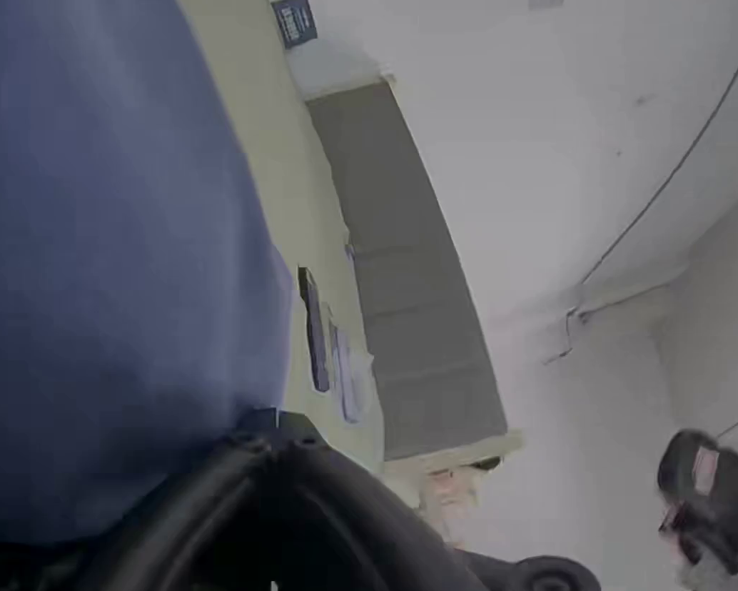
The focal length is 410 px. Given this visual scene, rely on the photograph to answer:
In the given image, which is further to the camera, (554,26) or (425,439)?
(554,26)

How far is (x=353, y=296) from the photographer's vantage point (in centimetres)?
87.0

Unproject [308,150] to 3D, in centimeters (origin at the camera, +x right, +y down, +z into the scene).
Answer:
(-11.8, -29.6, 78.5)

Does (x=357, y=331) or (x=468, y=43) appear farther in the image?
(x=468, y=43)

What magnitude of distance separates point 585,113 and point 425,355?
5.372 feet

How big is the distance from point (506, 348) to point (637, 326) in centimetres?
199.7

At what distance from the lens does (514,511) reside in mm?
4154

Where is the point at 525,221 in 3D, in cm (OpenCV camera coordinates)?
(109.2, -47.8, 266.6)

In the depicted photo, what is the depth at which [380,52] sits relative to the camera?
1.208 meters

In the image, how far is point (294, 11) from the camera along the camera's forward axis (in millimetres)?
979

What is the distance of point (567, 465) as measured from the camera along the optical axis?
169.06 inches

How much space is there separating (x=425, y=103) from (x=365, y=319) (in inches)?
39.55

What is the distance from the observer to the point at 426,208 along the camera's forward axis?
104.0 centimetres

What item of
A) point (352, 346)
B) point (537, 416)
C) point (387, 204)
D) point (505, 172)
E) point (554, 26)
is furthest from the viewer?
point (537, 416)

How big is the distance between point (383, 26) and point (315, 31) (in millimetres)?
225

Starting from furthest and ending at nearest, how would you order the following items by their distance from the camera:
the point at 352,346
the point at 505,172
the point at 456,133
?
the point at 505,172, the point at 456,133, the point at 352,346

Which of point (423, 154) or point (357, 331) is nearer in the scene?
point (357, 331)

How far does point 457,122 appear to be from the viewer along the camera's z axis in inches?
64.20

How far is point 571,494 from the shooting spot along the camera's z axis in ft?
13.451

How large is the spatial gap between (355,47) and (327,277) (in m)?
0.950

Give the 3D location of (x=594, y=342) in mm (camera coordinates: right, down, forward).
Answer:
(3057, 689, 5013)

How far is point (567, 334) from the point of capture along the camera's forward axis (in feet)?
16.751

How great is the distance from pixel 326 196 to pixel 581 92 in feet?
4.970
